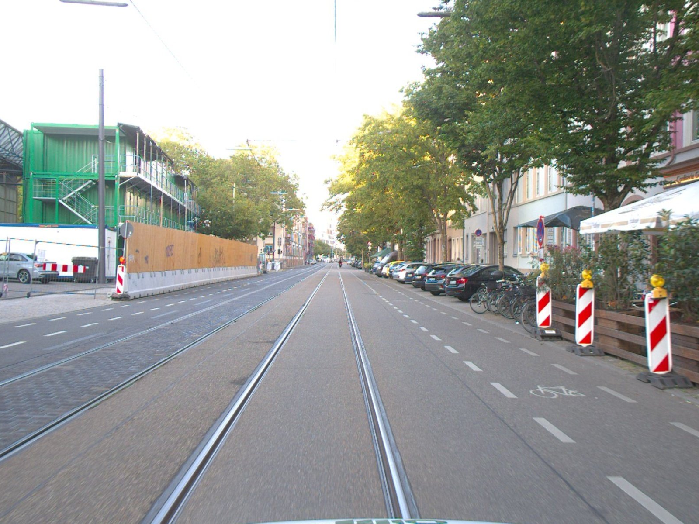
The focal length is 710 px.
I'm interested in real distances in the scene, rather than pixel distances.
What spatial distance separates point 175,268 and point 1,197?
73.4 feet

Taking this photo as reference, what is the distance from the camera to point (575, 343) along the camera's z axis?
1370 cm

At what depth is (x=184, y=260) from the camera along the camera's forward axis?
1516 inches

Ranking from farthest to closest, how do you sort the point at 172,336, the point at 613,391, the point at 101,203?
the point at 101,203 → the point at 172,336 → the point at 613,391

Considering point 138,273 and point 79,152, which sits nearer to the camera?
point 138,273

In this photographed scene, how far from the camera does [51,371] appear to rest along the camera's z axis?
31.6 ft

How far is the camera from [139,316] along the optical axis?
19.3 m

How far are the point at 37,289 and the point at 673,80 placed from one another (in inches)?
1086

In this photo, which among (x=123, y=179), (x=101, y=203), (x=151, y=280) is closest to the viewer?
(x=151, y=280)

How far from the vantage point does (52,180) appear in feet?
133

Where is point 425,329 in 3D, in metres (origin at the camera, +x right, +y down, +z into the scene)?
(1.75, 1.48, 16.20)

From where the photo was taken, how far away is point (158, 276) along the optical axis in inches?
1297

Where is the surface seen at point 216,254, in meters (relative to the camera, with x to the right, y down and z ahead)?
(-9.16, -0.48, 48.68)

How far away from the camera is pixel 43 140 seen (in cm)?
4289

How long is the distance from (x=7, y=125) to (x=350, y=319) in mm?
31878

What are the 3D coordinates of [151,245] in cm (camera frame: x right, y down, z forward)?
(-882, -70, 3145)

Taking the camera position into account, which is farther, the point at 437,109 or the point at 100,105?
the point at 100,105

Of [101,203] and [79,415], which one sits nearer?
[79,415]

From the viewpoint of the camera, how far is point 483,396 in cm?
816

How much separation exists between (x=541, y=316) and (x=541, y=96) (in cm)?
528

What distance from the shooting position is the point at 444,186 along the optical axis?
138 feet

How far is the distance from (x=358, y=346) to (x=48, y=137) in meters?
36.4

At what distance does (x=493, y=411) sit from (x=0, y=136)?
43.0m
